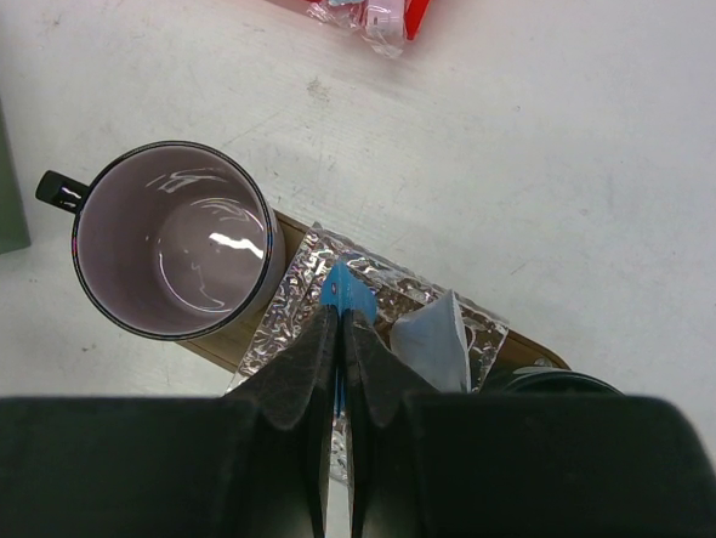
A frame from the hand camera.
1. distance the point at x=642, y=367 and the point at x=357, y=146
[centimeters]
Best guess: 24.4 cm.
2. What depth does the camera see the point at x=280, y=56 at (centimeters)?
Around 33.3 cm.
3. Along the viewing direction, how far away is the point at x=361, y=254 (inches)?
I'd estimate 8.5 in.
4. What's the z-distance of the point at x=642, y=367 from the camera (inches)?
The point at x=642, y=367 sits about 12.7 in away.
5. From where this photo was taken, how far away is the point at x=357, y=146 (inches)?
The camera is 13.0 in from the point at x=357, y=146.
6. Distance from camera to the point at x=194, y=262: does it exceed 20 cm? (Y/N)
Y
